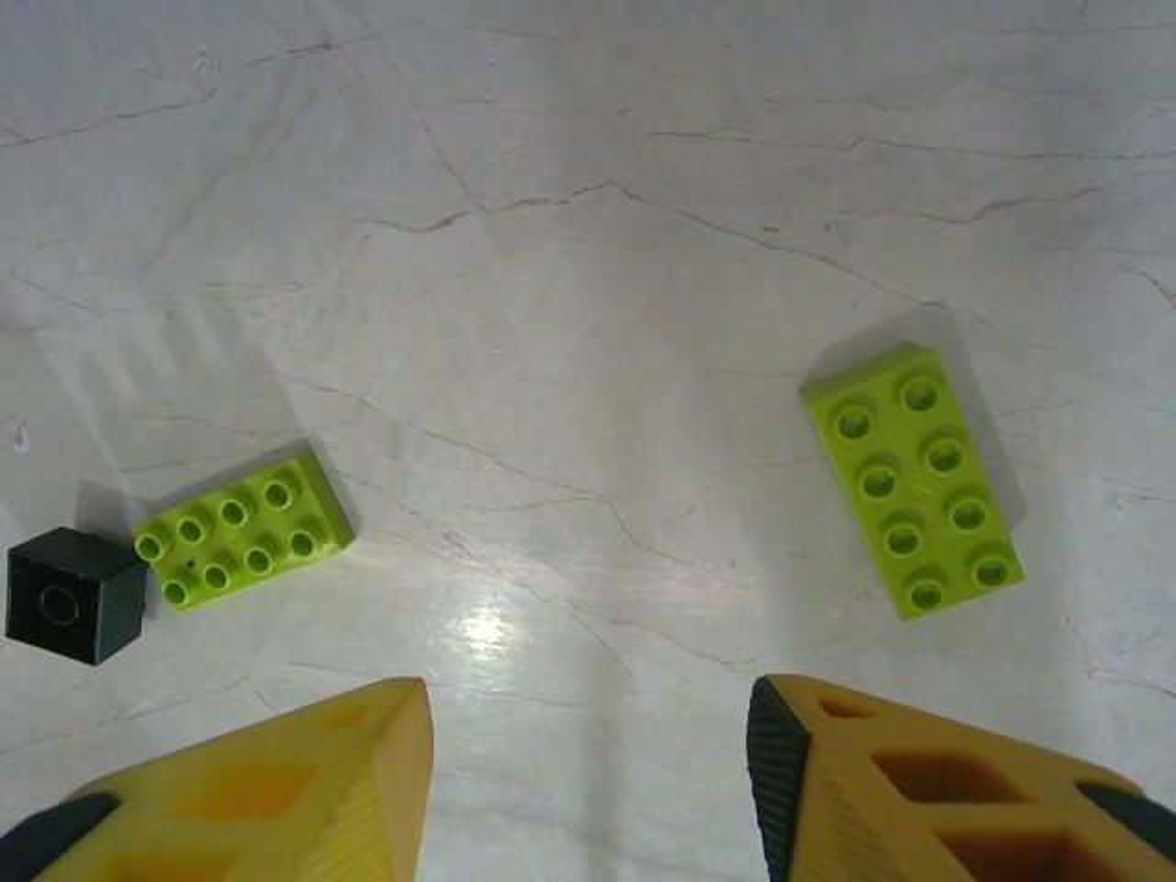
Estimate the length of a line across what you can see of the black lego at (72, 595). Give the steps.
True span ≈ 3.7 cm
Endpoints: (59, 653), (88, 534)
Span in pixels = √((88 - 59)² + (653 - 534)²) = 122 px
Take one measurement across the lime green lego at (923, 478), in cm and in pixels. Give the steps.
True span ≈ 3.1 cm
Endpoints: (853, 508), (978, 455)
Span in pixels = √((978 - 853)² + (508 - 455)²) = 136 px
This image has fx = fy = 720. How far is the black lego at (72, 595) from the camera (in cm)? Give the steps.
Depth = focal length × true span / span in pixels = 720 × 3.7 / 122 = 21.8 cm
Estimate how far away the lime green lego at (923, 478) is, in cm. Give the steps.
Depth = focal length × true span / span in pixels = 720 × 3.1 / 136 = 16.4 cm
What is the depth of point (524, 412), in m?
0.20
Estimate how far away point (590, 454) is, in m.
0.21
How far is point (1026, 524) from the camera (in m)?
0.19
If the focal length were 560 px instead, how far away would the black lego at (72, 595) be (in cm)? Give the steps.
Depth = focal length × true span / span in pixels = 560 × 3.7 / 122 = 17.0 cm
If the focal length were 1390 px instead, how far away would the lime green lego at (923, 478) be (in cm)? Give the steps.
Depth = focal length × true span / span in pixels = 1390 × 3.1 / 136 = 31.7 cm
